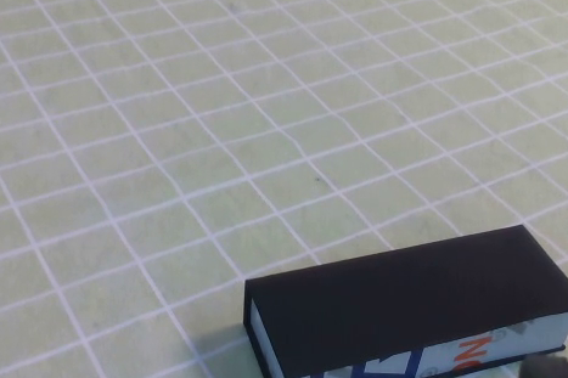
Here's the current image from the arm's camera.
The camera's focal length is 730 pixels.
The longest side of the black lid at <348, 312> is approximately 16.2 cm.
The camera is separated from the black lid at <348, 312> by 37.1 cm.
